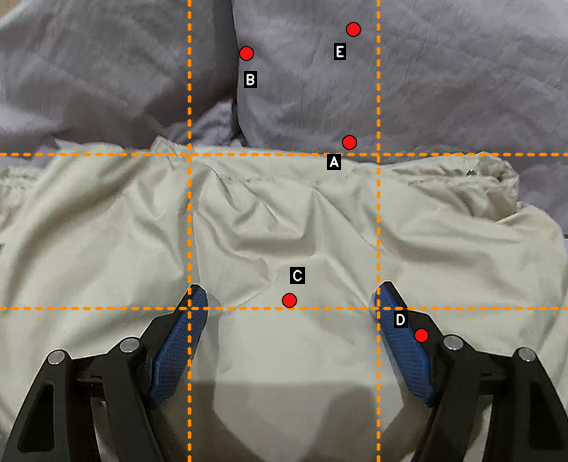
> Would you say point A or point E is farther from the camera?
Point A
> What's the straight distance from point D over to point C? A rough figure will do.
0.06 m
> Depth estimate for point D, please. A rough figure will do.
0.08 m
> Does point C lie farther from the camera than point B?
No
